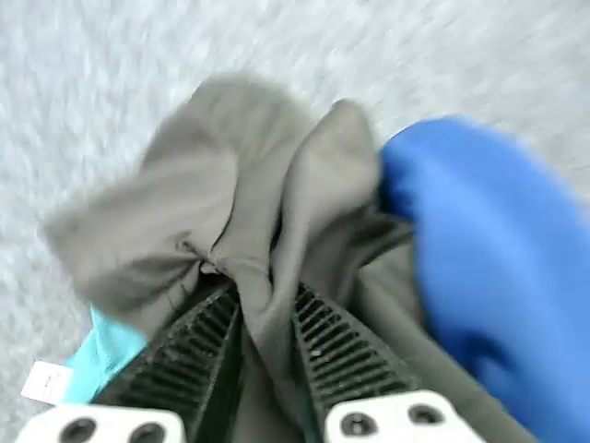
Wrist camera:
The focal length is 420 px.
Depth to the point at [125, 60], please. Answer in a sentence.
The distance from the camera to the point at [125, 60] is 246 millimetres.
How far from the camera would you say the point at [541, 40] is? Answer in a sentence.
Relative to the camera, the point at [541, 40] sits at a depth of 251 millimetres.
Give me the range from the camera to the point at [71, 125]. Answer in a sentence.
The distance from the camera to the point at [71, 125] is 238 millimetres.
What's the depth of the point at [583, 192] in this frame? Answer in a sentence.
In this image, the depth of the point at [583, 192] is roughly 235 millimetres.
Given 200 millimetres, is the point at [182, 337] nearer the camera than that? (Y/N)
Y.
need distance the point at [182, 337] to the point at [541, 40]
Answer in a sentence.
In the real scene, the point at [182, 337] and the point at [541, 40] are separated by 270 millimetres, point to point.
